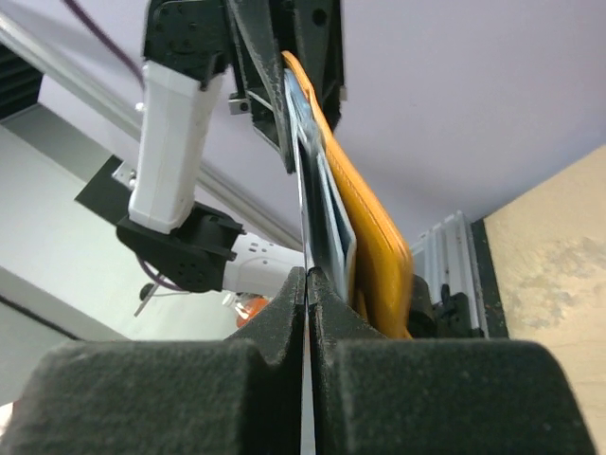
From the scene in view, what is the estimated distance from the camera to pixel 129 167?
116.0 cm

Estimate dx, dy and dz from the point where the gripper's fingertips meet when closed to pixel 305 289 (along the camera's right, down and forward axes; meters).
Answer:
(0.000, 0.002, -0.034)

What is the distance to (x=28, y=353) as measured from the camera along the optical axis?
2.407m

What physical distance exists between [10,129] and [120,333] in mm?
1855

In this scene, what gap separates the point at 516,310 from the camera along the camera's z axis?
0.480m

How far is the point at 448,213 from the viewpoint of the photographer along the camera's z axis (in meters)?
0.717

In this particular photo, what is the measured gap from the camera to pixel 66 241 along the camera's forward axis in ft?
8.603

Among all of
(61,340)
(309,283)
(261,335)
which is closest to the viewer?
(261,335)

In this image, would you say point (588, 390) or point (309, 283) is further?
point (588, 390)

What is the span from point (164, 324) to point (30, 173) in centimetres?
149.9

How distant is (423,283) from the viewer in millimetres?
485

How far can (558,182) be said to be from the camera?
55.6 centimetres

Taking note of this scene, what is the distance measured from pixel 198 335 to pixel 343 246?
2.921 metres

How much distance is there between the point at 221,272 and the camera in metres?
0.429

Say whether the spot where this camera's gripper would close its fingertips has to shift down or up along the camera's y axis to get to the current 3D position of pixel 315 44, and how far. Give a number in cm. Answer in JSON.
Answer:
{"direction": "up", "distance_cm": 11.6}

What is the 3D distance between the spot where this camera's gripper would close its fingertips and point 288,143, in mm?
72

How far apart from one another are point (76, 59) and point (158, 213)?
47.8 centimetres

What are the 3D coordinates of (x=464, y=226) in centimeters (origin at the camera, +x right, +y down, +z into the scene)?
(28.5, -1.2, 67.9)

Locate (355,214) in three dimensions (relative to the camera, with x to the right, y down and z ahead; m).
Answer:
(0.015, -0.006, 0.123)

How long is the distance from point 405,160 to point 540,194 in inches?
8.63

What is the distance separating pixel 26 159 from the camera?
276.4cm

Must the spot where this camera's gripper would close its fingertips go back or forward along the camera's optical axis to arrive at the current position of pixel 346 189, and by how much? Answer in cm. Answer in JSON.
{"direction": "back", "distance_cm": 2.4}

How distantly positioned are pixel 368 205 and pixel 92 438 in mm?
98

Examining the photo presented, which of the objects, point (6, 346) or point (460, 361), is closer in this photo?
point (460, 361)

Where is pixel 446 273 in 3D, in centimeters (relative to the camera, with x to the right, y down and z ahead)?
(23.6, 7.0, 63.7)

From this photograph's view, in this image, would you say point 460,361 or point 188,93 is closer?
point 460,361

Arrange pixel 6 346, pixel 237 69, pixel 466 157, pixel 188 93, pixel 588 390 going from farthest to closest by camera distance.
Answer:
pixel 6 346
pixel 466 157
pixel 588 390
pixel 188 93
pixel 237 69
